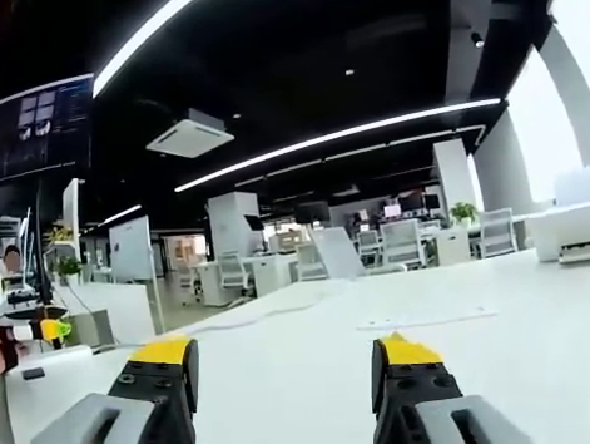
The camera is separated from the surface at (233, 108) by 3.13 m.
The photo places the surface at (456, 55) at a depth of 2.24 m.
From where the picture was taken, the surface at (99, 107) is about 2.26 m away.
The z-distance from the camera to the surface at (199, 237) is 5.13 m.
